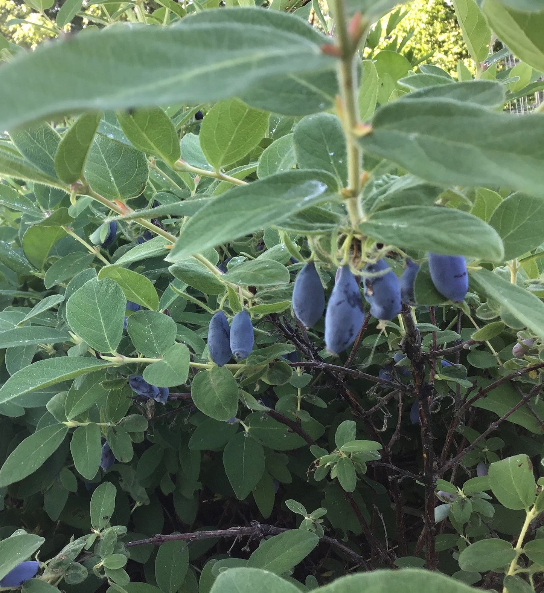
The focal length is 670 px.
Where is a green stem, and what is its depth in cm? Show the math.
Position in the image: (137, 361)
Edges: (100, 356), (244, 364)
Span in pixels = sqrt((244 - 100)**2 + (364 - 356)**2) = 144 px
Real span ~ 5.8 cm
Distance = focal length * real span / span in pixels = 670 * 5.8 / 144 = 27.0 cm
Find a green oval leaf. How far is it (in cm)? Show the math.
Position in the image: (435, 232)
Edges: (359, 225), (501, 242)
Span in pixels = sqrt((501 - 359)**2 + (242 - 225)**2) = 143 px
Real span ~ 3.3 cm
Distance = focal length * real span / span in pixels = 670 * 3.3 / 143 = 15.5 cm
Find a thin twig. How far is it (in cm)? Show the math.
Position in the image: (242, 532)
Edges: (126, 542), (371, 567)
Span in pixels = sqrt((371 - 126)**2 + (567 - 542)**2) = 246 px
Real span ~ 10.9 cm
Distance = focal length * real span / span in pixels = 670 * 10.9 / 246 = 29.7 cm
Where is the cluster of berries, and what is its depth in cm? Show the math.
Position in the image: (374, 295)
Edges: (294, 314), (466, 271)
Span in pixels = sqrt((466 - 294)**2 + (314 - 271)**2) = 177 px
Real span ~ 4.8 cm
Distance = focal length * real span / span in pixels = 670 * 4.8 / 177 = 18.2 cm
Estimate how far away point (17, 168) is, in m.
0.19
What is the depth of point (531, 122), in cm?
13.7
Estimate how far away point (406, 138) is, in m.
0.14
